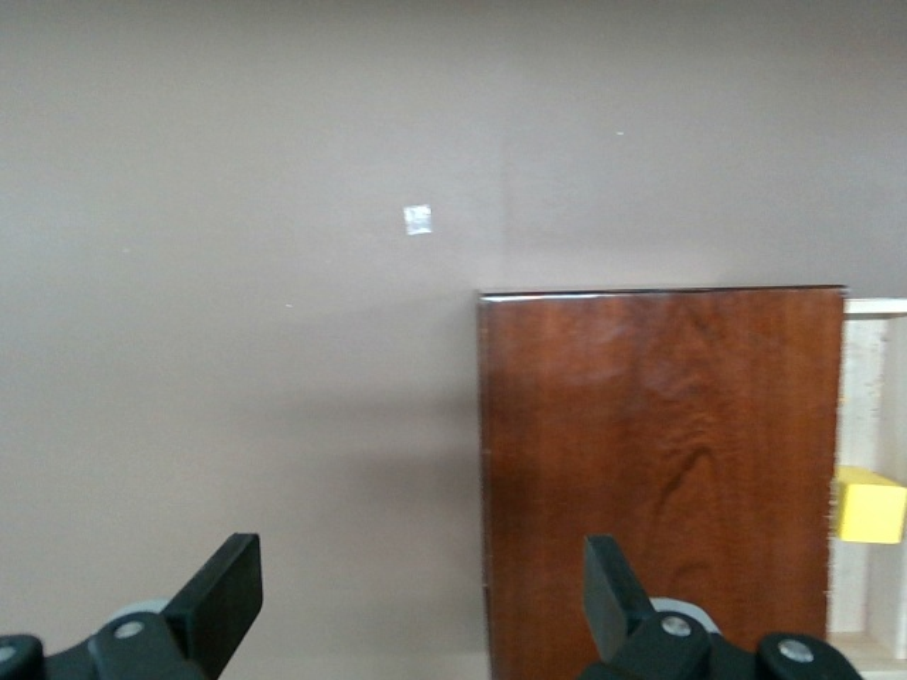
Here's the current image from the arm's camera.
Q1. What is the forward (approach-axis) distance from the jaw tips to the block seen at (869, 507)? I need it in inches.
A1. 10.7

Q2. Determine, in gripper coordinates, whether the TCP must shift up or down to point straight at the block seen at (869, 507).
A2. down

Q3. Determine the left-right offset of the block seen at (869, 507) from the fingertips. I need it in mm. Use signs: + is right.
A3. 344

